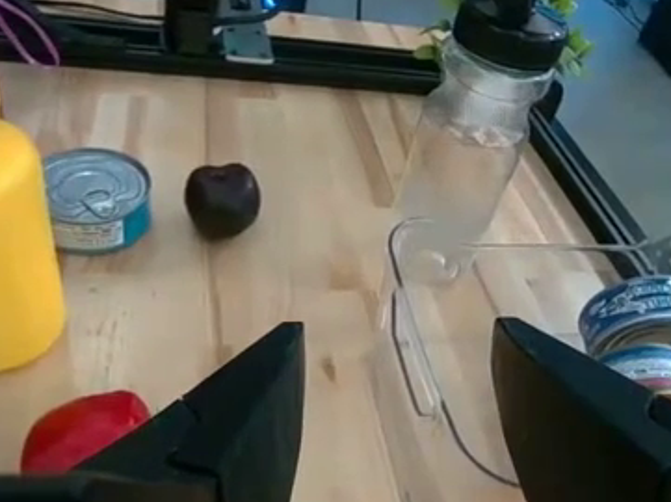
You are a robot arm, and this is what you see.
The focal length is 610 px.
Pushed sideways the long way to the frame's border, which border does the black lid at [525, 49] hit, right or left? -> Left
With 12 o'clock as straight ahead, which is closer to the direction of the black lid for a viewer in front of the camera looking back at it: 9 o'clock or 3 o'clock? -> 9 o'clock
